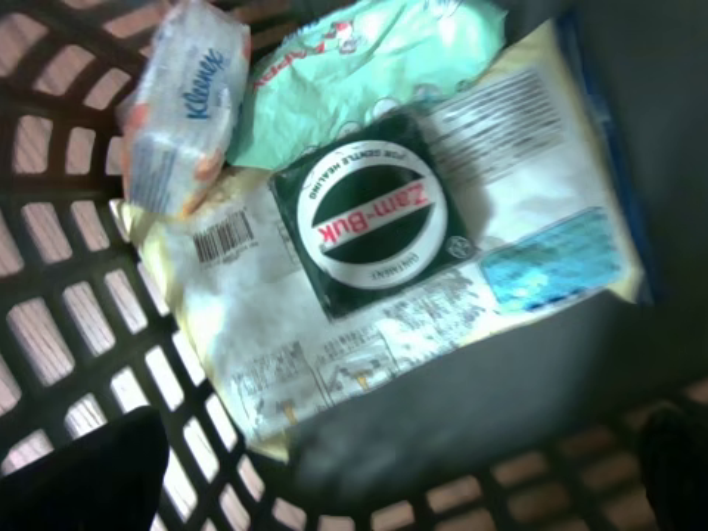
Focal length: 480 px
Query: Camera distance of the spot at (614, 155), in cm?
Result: 20.2 cm.
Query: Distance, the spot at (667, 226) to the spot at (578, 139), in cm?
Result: 8.9 cm.
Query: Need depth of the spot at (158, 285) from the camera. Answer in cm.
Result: 21.1 cm.
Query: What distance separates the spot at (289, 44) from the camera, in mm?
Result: 175 mm.
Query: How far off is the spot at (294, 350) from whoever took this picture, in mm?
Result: 199 mm.
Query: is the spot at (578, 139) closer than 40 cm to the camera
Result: Yes.
